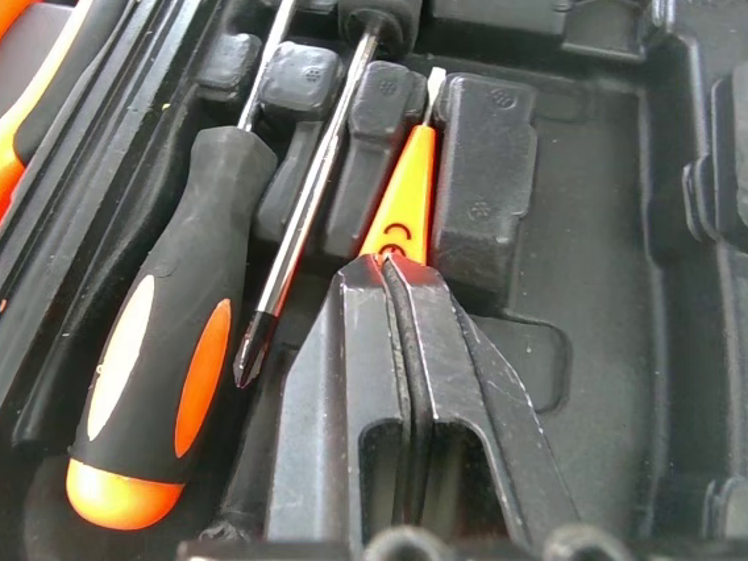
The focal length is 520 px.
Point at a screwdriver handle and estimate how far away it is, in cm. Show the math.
Position in the image: (163, 360)
Endpoints: (108, 526), (242, 131)
Apparent span = √((242 - 108)² + (526 - 131)²) = 417 px
Actual span ≈ 8.3 cm
Depth = focal length × actual span / apparent span = 520 × 8.3 / 417 = 10.4 cm
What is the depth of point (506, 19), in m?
0.133
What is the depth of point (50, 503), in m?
0.100
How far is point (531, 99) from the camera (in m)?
0.118
